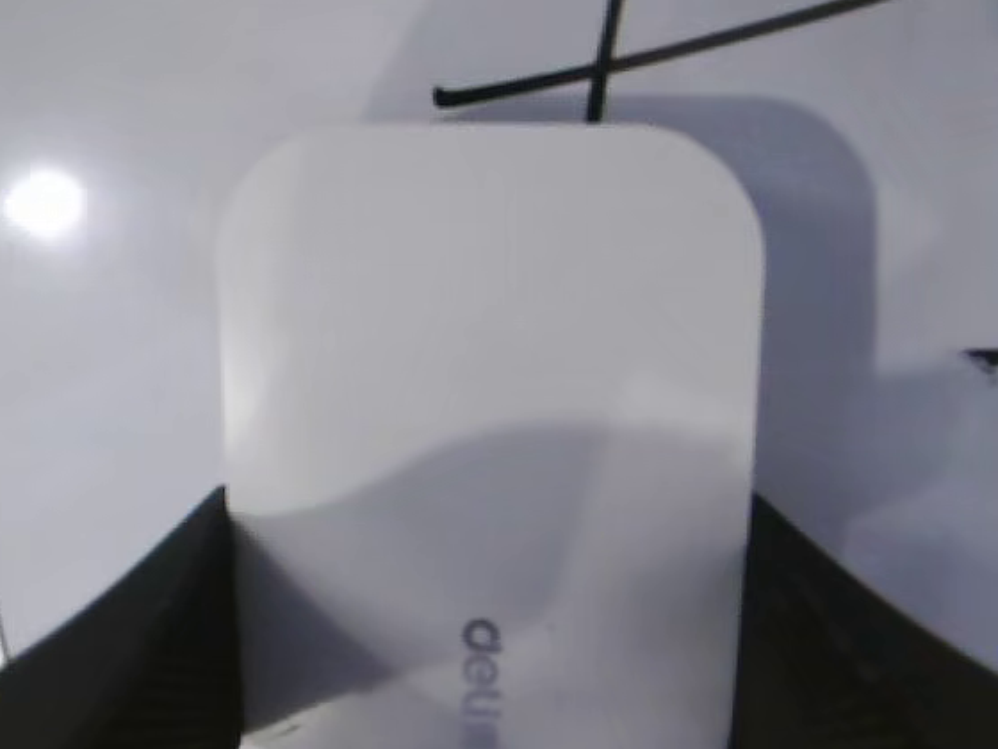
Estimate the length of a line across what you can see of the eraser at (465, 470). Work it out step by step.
Actual span ≈ 6.1 cm
Edge pixels: (227, 470), (752, 470)
Span in the image = 752 - 227 = 525 px
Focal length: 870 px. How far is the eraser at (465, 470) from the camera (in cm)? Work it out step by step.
Depth = focal length * actual span / span in the image = 870 * 6.1 / 525 = 10.1 cm
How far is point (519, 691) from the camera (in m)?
0.10
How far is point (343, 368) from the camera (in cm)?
10.0
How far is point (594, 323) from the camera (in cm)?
9.9
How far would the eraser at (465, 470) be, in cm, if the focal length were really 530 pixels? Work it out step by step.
Depth = focal length * actual span / span in the image = 530 * 6.1 / 525 = 6.2 cm
